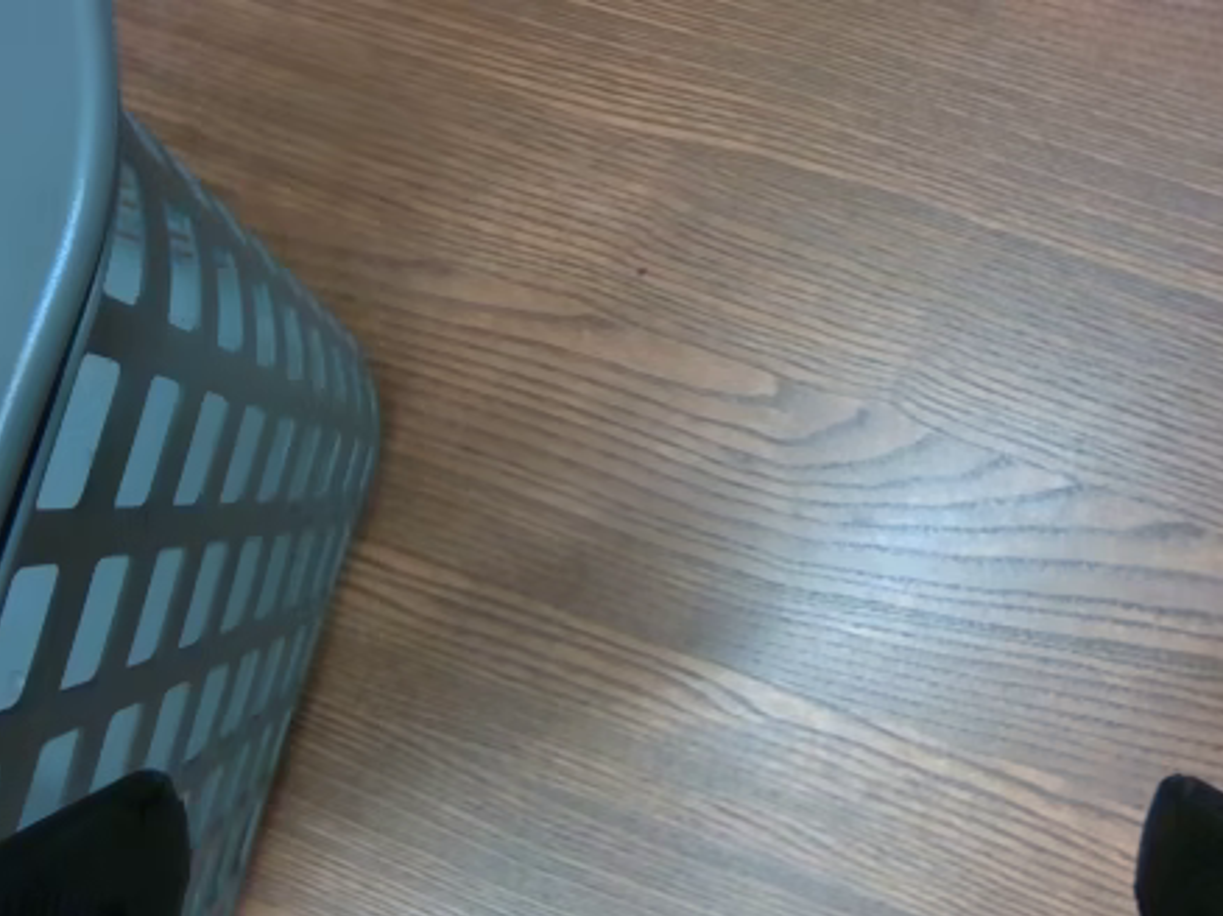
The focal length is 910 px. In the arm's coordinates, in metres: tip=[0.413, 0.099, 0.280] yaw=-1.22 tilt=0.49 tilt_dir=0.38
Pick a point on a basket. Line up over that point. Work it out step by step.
Basket: pixel (68, 392)
Spot straight below the gripper: (660, 611)
Offset right in the picture ≈ -0.090 m
Offset up in the picture ≈ 0.051 m
Picture right, in the arm's axes = (cos(yaw), sin(yaw)) = (cos(-1.22), sin(-1.22)) = (0.344, -0.939)
Picture up, in the arm's axes = (-sin(yaw), cos(yaw)) = (0.939, 0.344)
Move = offset right × picture right + offset up × picture up = -0.090 × (0.344, -0.939) + 0.051 × (0.939, 0.344) = (0.017, 0.102) m
Target = tip + move = (0.413, 0.099) + (0.017, 0.102) = (0.430, 0.201) m
Length of the move = √(0.017² + 0.102²) = 0.103 m
Lined up already (within 0.02 m)? 0.103 ≥ 0.02, so no
